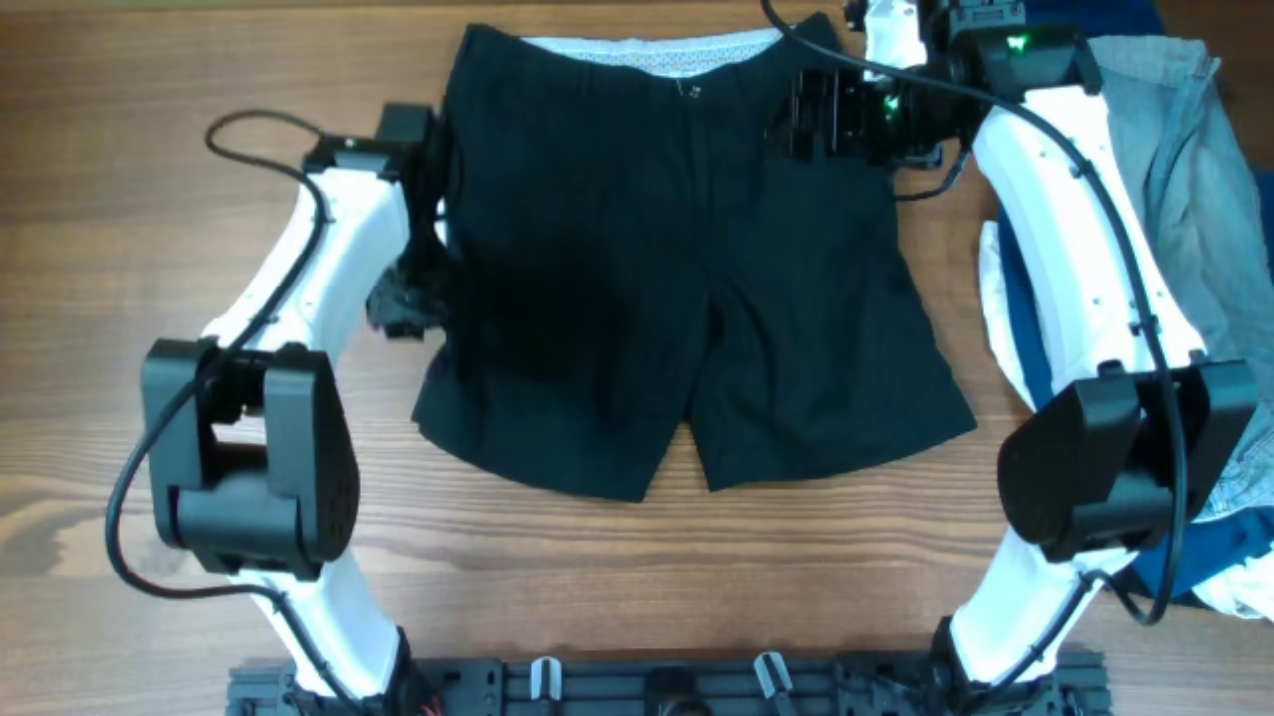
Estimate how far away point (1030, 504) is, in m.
0.506
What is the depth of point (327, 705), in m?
0.672
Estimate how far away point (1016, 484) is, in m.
0.521
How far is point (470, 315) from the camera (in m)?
0.804
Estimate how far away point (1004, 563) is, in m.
0.601
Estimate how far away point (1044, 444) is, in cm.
48.1
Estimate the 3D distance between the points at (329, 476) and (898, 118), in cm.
46.1
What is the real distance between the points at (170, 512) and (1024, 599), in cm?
50.8
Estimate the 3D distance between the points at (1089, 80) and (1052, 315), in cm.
14.2
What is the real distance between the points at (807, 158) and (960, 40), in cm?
17.5
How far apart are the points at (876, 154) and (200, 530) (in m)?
0.537
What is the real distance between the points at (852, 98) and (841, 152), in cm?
4.2
